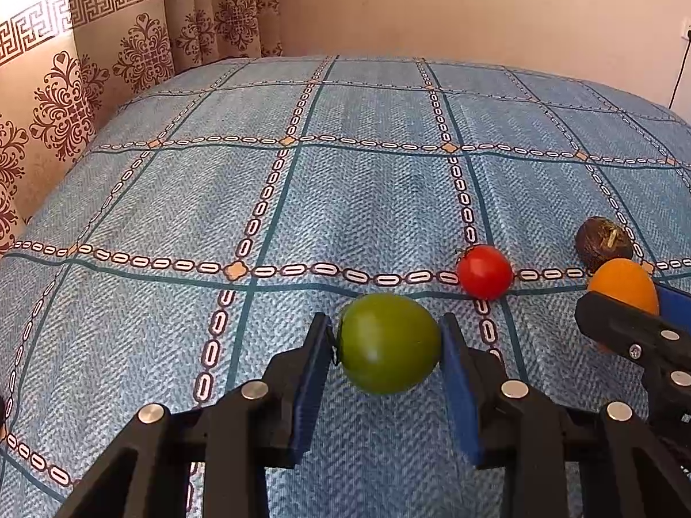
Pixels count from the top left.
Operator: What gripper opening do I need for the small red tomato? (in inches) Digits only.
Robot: 1.0
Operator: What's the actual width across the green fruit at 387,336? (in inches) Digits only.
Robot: 1.3
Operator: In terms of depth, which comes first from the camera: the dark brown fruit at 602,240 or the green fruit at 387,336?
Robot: green fruit
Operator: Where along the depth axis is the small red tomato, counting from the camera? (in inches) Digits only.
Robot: 6.3
